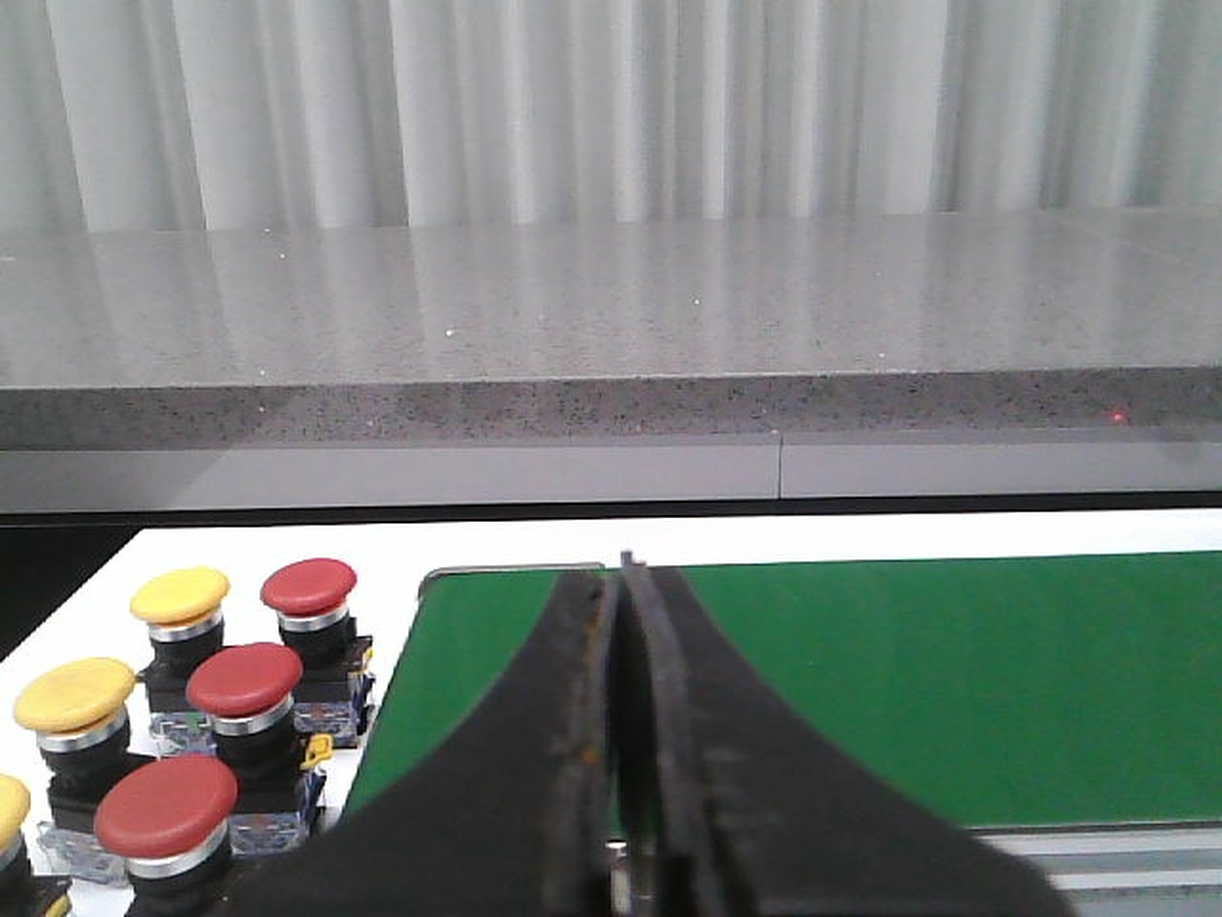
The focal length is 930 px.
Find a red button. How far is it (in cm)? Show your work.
Position in the image: (308, 585)
Endpoints: (262, 588), (352, 588)
Size in the image = 352 - 262 = 90 px
Actual size ~ 3.6 cm
Depth = focal length * actual size / size in the image = 930 * 3.6 / 90 = 37.2 cm
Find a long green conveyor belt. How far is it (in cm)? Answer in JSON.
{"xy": [919, 681], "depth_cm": 32.6}
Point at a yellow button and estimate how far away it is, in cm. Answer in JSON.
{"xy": [180, 597], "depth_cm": 38.5}
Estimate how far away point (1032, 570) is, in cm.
39.2
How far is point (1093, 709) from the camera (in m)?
0.308
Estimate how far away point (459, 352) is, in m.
0.624
